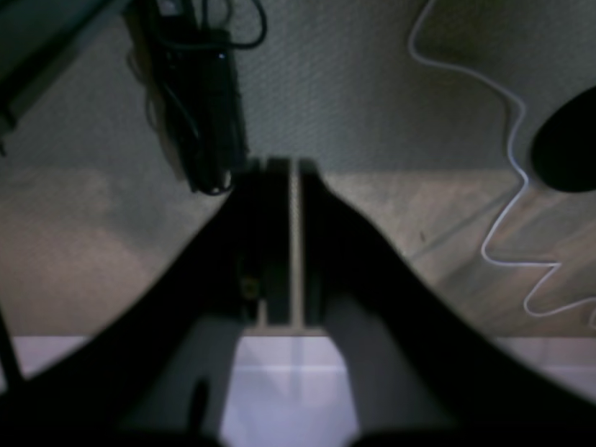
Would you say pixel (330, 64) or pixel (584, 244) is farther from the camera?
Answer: pixel (584, 244)
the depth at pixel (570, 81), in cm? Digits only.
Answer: 49.3
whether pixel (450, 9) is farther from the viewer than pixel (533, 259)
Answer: no
